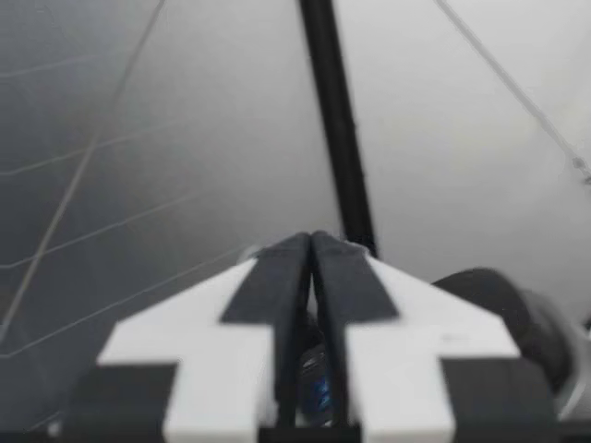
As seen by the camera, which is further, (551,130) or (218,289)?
(551,130)

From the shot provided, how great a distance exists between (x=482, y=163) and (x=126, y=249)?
1.102 ft

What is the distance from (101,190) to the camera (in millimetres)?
348

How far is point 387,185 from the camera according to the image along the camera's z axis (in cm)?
49.5

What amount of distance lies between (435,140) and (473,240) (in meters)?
0.112

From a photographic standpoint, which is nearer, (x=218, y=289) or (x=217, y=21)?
(x=218, y=289)

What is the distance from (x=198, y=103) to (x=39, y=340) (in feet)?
0.573

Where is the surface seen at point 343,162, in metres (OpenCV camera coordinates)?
(0.023, -0.043, 0.465)

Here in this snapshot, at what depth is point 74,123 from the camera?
33.2cm

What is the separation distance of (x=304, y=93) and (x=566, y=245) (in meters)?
0.365

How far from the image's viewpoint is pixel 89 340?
367 mm

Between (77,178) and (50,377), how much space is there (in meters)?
0.125

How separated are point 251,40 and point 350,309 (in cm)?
36.3

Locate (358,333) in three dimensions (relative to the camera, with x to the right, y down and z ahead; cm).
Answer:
(0.5, 1.3, 6.7)

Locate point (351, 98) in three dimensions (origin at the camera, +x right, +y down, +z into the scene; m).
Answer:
(0.029, -0.094, 0.465)

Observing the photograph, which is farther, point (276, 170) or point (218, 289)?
point (276, 170)

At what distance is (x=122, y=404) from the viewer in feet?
0.183

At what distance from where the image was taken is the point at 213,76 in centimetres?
39.1

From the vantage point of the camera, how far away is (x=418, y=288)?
0.269ft

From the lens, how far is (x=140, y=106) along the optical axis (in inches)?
14.08

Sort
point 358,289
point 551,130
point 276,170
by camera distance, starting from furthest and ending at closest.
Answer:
point 551,130
point 276,170
point 358,289

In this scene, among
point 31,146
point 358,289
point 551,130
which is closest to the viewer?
point 358,289

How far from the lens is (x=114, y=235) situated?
1.180 feet
